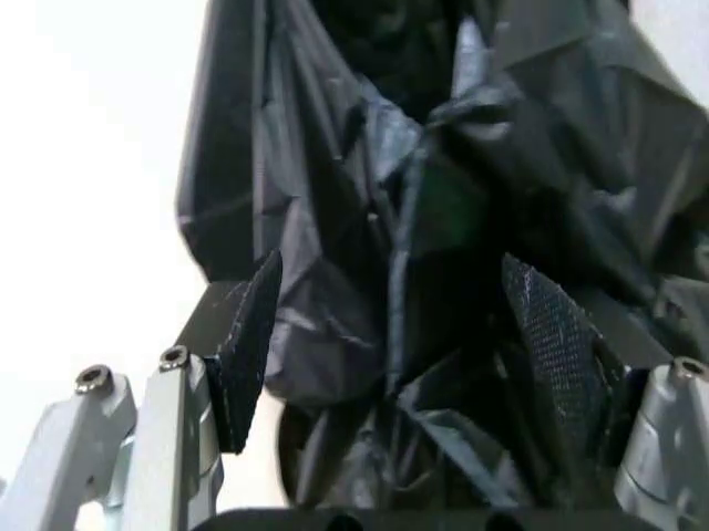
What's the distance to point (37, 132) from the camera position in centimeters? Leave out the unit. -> 23.7
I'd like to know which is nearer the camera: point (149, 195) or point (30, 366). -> point (149, 195)
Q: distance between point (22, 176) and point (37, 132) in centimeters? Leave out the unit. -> 3.3
